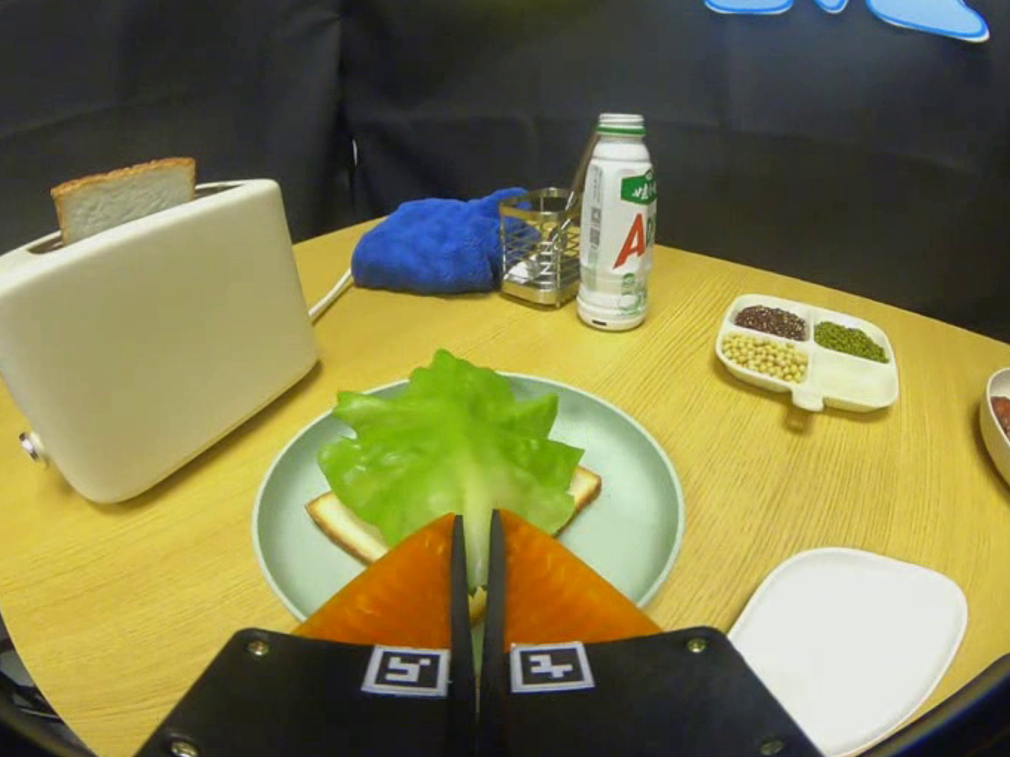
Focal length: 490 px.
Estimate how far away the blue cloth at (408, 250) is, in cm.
53.0
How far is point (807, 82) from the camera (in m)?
0.39
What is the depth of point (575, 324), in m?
0.44
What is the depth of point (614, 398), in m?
0.33
